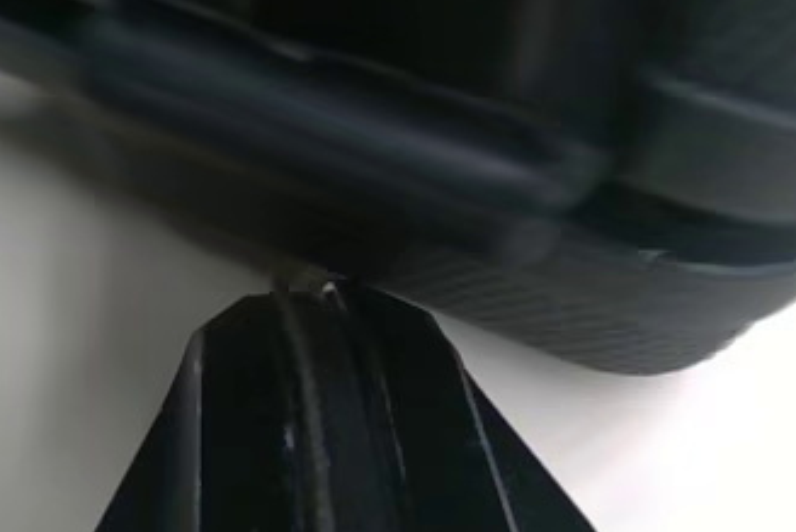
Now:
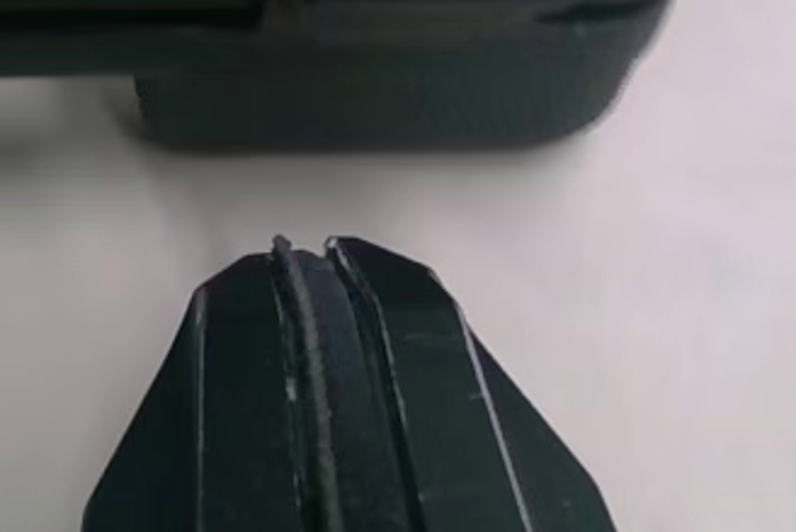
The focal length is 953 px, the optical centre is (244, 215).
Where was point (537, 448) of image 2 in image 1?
on the gripper
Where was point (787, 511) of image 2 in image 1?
out of view
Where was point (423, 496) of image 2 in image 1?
on the gripper
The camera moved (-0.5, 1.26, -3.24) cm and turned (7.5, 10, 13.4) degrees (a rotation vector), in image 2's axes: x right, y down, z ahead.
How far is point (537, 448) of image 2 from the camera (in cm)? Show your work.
Match in image 1: it moves with the camera, so can't triangulate
Estimated depth ≈ 6.4 cm
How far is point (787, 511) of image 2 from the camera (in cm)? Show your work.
Match in image 1: out of view, so can't triangulate
Estimated depth ≈ 10.3 cm
